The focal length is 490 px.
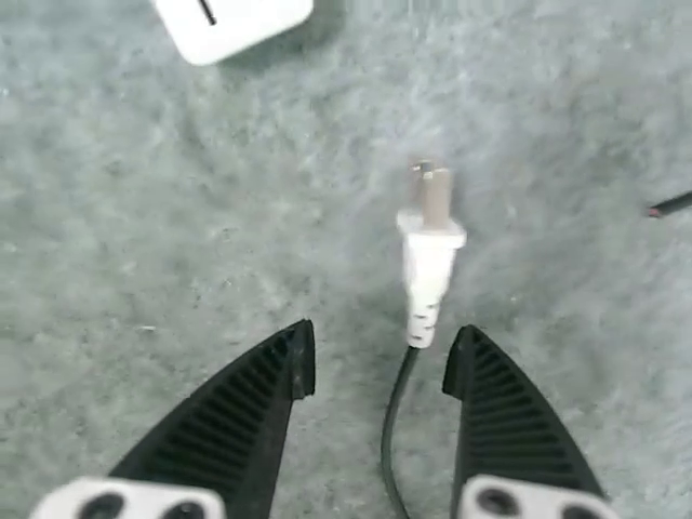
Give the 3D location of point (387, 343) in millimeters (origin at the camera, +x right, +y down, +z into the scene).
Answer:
(10, 27, 159)

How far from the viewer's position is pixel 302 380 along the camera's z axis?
11.6cm

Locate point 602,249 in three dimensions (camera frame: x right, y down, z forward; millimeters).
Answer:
(80, -3, 159)

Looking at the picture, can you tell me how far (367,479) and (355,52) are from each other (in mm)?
145

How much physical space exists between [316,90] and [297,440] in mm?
114

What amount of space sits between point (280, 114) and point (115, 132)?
4.1 cm

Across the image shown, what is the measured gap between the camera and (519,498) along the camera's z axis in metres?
0.074

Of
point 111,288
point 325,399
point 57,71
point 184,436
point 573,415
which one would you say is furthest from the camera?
point 573,415

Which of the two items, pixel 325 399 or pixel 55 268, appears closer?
pixel 55 268

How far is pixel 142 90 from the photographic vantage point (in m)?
0.120

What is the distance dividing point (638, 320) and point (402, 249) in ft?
0.302

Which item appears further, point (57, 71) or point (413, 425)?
point (413, 425)

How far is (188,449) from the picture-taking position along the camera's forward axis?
0.085m

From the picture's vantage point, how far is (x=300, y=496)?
0.178 m

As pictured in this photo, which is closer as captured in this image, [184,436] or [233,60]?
[184,436]

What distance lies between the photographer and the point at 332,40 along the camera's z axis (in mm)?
123

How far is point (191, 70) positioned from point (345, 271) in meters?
0.068

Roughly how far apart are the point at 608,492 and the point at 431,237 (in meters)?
0.147

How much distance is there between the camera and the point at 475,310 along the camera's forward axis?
0.524 feet

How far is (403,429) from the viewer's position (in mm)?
174

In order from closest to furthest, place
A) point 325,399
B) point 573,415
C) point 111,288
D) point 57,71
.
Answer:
point 57,71 < point 111,288 < point 325,399 < point 573,415

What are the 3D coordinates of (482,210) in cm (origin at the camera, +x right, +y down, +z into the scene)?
(3.8, -1.5, 14.7)

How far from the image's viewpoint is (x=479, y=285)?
15.6 cm
